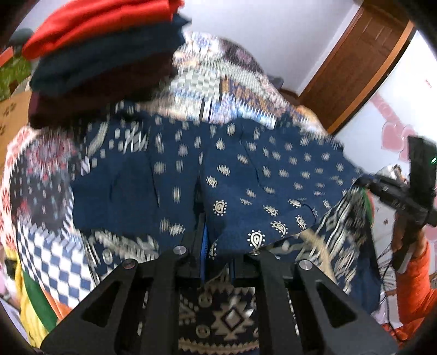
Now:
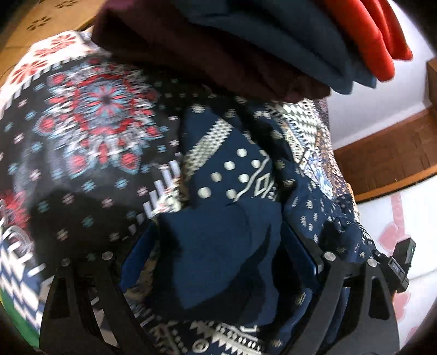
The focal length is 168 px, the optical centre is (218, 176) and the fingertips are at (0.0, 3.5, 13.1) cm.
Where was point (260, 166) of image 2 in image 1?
[130, 136]
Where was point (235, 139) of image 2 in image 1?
[111, 131]
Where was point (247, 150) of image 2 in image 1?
[120, 131]
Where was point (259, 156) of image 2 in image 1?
[129, 131]
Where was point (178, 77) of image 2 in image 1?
[80, 117]
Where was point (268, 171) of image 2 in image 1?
[139, 133]
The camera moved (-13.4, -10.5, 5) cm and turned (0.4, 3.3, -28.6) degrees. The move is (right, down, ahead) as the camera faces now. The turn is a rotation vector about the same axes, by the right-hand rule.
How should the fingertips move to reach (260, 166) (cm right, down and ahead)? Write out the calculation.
Same point in image 1: (130, 136)
Lens distortion: too large to triangulate
Depth ≈ 15.8 cm
Right of the camera = (x − centre x) × depth / focal length = (260 − 218) × 15.8 / 168 = 4.0 cm
Down from the camera = (y − centre y) × depth / focal length = (166 − 176) × 15.8 / 168 = -0.9 cm
From the fingertips = (right, down, depth) − fingertips = (4.0, -0.9, 15.8) − (0.0, 3.5, 13.1) = (4.0, -4.4, 2.7) cm
If I closed now, would that point be between the fingertips? no
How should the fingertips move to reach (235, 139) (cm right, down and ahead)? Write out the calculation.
Same point in image 1: (111, 131)
Lens distortion: too large to triangulate
Depth ≈ 15.2 cm
Right of the camera = (x − centre x) × depth / focal length = (235 − 218) × 15.2 / 168 = 1.5 cm
Down from the camera = (y − centre y) × depth / focal length = (139 − 176) × 15.2 / 168 = -3.3 cm
From the fingertips = (right, down, depth) − fingertips = (1.5, -3.3, 15.2) − (0.0, 3.5, 13.1) = (1.5, -6.8, 2.1) cm
If I closed now, would that point be between the fingertips? no
